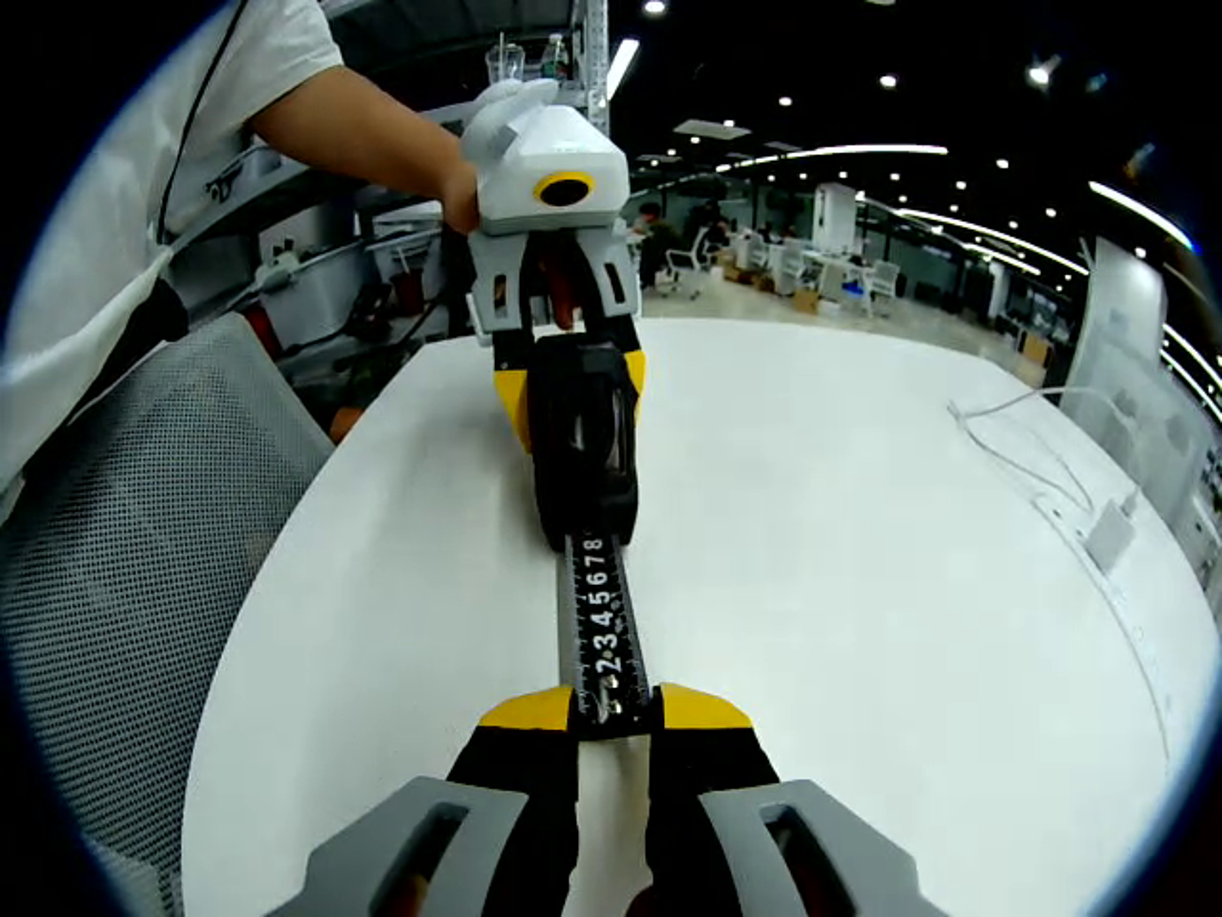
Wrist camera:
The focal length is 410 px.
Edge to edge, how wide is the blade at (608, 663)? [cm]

~2.1 cm.

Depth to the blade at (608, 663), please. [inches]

~4.7 in.

